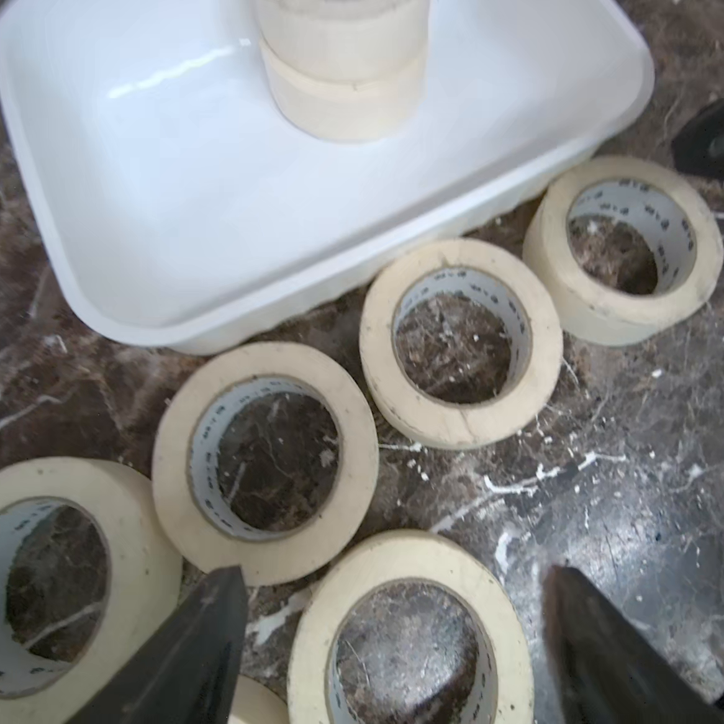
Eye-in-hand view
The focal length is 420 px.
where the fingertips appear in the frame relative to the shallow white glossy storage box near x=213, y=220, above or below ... below
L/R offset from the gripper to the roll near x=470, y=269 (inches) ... right: 1.8
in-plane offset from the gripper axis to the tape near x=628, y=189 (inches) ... right: 6.1 / up: 2.1
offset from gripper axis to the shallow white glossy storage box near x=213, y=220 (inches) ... left: 4.9 / up: 1.3
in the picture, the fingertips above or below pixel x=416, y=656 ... above
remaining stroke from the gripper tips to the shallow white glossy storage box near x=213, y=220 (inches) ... 9.3
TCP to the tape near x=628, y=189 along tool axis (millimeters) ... 231
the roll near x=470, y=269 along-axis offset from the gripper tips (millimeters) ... 181
